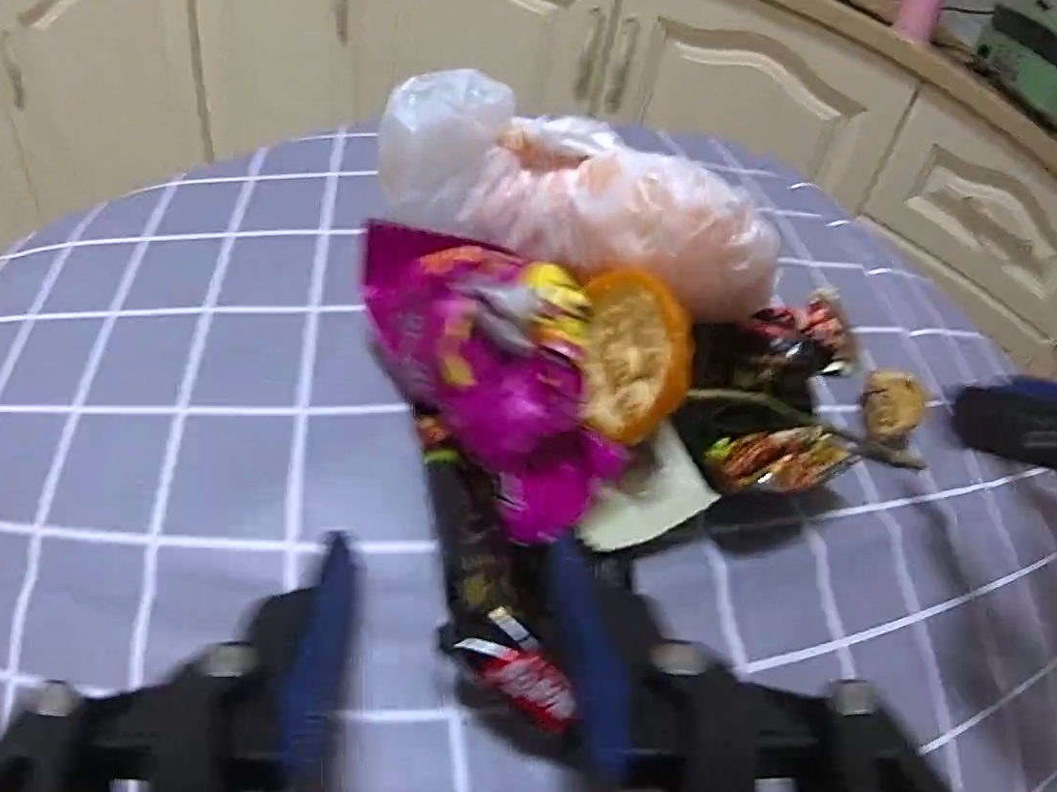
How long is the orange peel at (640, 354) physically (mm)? 39 millimetres or so.
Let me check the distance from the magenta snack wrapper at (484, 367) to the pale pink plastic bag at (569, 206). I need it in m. It comes to 0.047 metres.
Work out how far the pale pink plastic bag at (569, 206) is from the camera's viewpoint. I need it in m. The pale pink plastic bag at (569, 206) sits about 0.139 metres away.
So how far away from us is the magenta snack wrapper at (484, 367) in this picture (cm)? Approximately 12.7 centimetres.
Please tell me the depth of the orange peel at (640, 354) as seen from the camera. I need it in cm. I'd estimate 12.2 centimetres.
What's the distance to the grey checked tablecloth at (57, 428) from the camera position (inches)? Approximately 5.6 inches.
